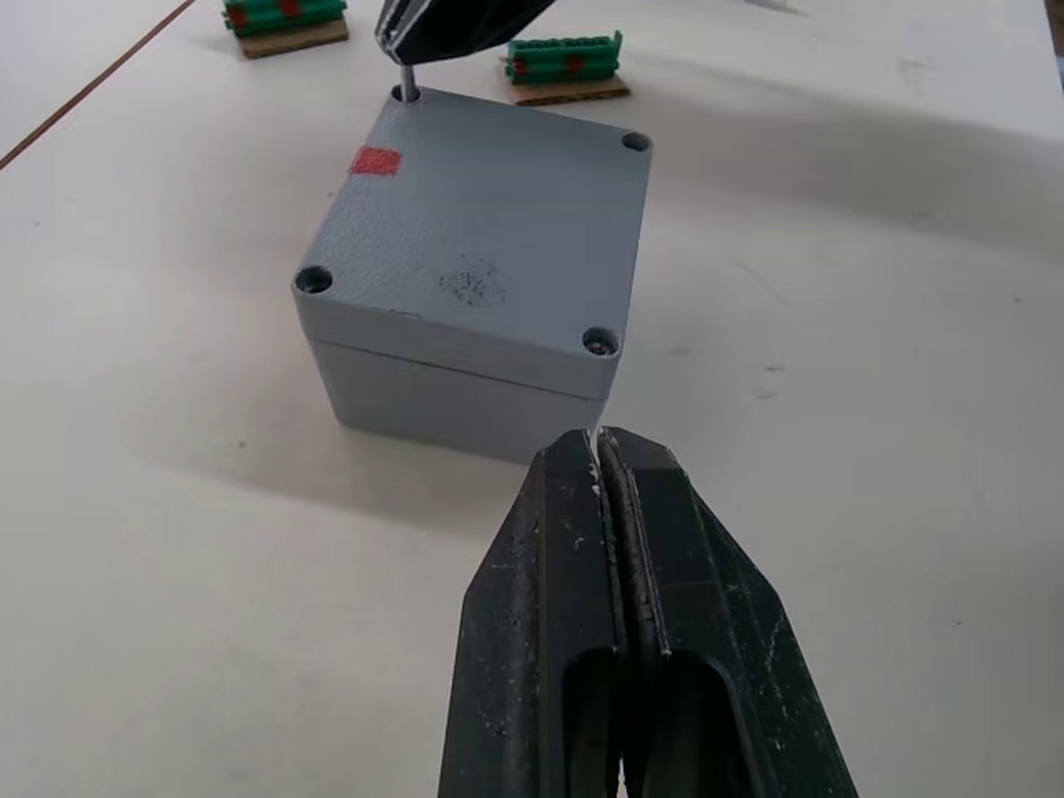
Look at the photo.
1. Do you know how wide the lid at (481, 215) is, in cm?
around 7.0 cm
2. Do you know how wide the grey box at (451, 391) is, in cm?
around 7.1 cm
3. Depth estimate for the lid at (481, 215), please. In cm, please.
around 15.3 cm
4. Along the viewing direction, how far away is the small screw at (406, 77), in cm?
around 16.8 cm
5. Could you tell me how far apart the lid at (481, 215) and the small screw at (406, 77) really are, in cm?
around 4.8 cm
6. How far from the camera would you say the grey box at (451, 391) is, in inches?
around 6.1 in
